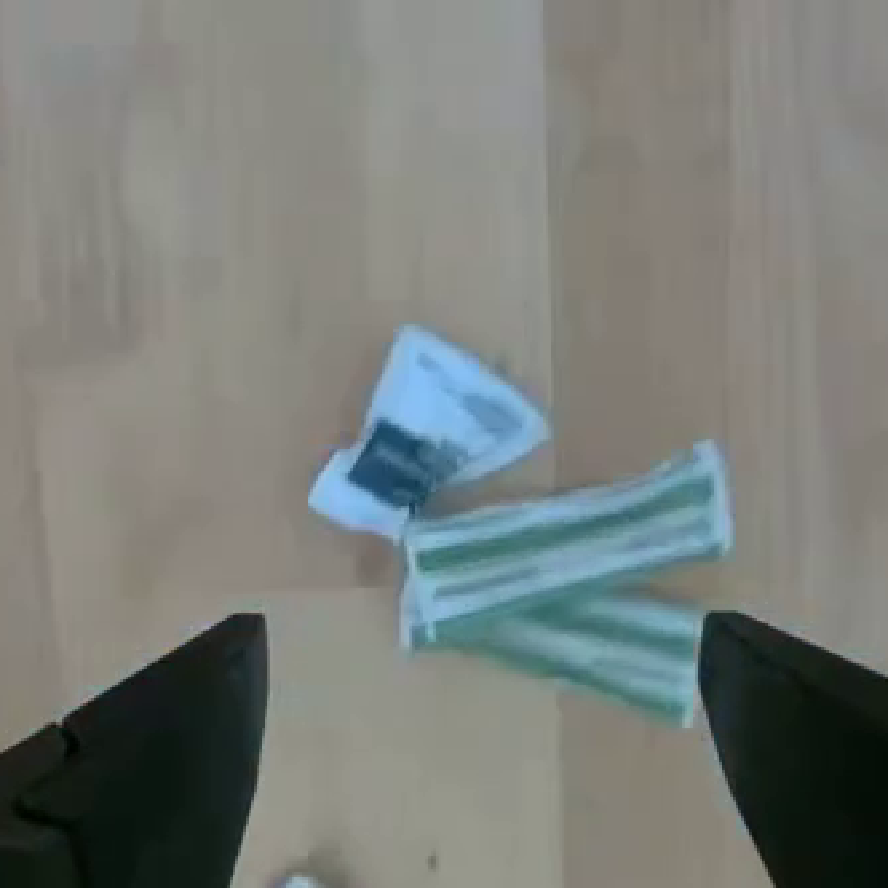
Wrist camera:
Input: How far from the tips of my gripper is the white-and-blue sachet located at (421,445) (m)?
Output: 0.122 metres
